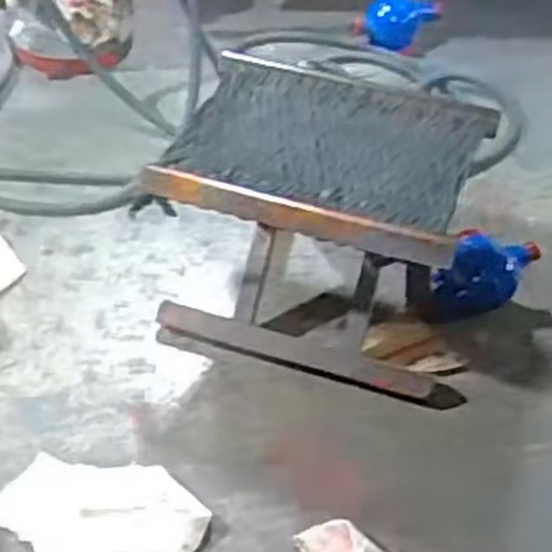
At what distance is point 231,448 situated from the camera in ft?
3.184

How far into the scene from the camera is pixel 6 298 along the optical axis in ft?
3.664

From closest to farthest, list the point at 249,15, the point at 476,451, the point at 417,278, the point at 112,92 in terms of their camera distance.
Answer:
the point at 476,451 → the point at 417,278 → the point at 112,92 → the point at 249,15

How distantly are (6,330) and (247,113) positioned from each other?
1.288 ft

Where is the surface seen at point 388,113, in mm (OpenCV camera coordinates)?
(130, -187, 1044)

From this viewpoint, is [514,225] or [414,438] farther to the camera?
[514,225]

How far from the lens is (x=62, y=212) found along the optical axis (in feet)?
4.043

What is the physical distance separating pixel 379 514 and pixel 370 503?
0.014m

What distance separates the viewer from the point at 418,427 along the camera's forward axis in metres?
0.985

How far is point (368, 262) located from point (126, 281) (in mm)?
325

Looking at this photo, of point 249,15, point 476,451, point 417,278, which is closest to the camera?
point 476,451

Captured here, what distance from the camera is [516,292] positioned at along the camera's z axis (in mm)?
1124

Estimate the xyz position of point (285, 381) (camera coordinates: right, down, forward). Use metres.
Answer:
(0.012, 0.124, 1.044)

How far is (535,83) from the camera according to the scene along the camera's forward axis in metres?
1.462

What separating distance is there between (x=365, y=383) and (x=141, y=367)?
264 millimetres

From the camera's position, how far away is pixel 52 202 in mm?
1253

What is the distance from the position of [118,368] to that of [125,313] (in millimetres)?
89

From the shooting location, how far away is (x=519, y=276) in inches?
43.65

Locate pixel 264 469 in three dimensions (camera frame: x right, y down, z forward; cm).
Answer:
(-1.2, 20.9, 95.2)

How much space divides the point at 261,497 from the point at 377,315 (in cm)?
29.3

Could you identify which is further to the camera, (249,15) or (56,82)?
(249,15)

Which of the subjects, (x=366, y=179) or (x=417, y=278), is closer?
(x=366, y=179)

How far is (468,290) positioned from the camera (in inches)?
44.27
